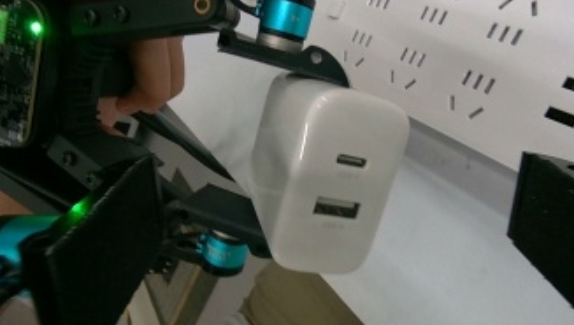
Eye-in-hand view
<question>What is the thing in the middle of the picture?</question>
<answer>A white USB wall charger</answer>
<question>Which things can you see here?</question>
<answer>A white charger, black mechanical parts, blue cylinders, a circuit board with a green light, part of a hand and a white slotted panel.</answer>
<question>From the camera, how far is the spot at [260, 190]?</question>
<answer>3.7 inches</answer>
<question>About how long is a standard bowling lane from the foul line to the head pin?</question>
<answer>It is 60 feet, or about 18.3 metres.</answer>
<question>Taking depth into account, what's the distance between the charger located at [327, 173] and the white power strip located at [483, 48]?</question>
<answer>6.1 inches</answer>
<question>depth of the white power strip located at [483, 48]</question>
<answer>7.3 inches</answer>
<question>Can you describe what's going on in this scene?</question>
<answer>A white charger with two ports is held up among the black and blue parts of a mechanical device. A hand is partly visible on the left, and behind it is a pale surface with rows of socket-like slots.</answer>
